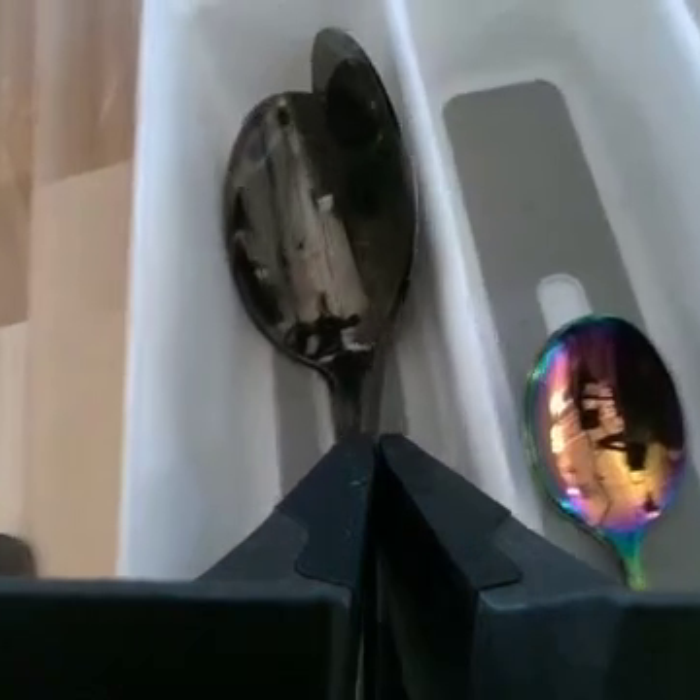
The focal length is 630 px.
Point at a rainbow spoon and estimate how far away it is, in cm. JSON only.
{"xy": [603, 422], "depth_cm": 12.6}
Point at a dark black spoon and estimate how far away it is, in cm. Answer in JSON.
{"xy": [323, 222], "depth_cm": 14.1}
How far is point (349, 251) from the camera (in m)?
0.139
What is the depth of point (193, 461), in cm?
12.1
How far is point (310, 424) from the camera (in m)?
0.151
